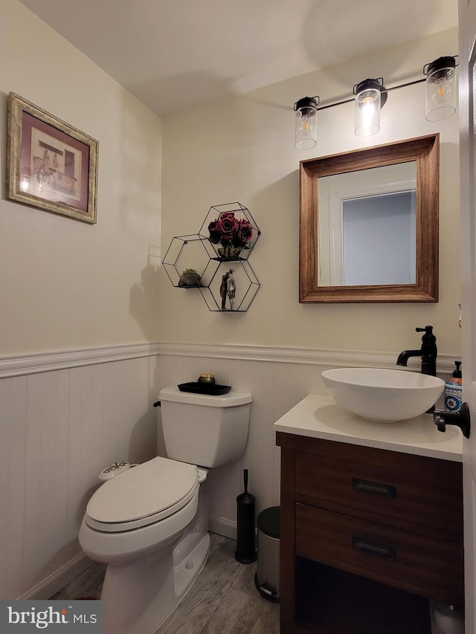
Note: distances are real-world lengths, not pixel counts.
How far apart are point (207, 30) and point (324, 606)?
2.41 meters

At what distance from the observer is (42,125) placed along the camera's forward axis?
1.38 metres

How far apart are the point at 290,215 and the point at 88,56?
1230 millimetres

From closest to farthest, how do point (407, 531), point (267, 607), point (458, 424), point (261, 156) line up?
point (458, 424) → point (407, 531) → point (267, 607) → point (261, 156)

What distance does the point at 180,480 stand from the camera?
4.56ft

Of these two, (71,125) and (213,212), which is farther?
(213,212)

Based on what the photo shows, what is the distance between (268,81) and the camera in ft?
5.68

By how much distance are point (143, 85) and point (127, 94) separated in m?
0.11

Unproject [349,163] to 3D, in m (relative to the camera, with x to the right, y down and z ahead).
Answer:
(0.52, -0.71, 1.53)

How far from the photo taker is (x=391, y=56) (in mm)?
1487

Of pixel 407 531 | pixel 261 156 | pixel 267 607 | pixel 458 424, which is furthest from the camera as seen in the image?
pixel 261 156

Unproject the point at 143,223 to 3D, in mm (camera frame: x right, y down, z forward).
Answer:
(-558, -552, 1944)

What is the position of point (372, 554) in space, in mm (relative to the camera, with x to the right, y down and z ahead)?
(421, 743, 1030)

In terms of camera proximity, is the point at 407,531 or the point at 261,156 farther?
the point at 261,156

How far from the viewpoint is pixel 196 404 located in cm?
163

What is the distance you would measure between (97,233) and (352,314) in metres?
1.31

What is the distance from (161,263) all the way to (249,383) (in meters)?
0.93

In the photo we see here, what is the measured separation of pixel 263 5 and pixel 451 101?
83 cm

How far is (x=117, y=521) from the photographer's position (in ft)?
3.68

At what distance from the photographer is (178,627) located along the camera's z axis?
125cm

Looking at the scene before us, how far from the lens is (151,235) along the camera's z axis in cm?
201

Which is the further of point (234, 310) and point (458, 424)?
point (234, 310)

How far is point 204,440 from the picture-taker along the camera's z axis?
5.28 feet
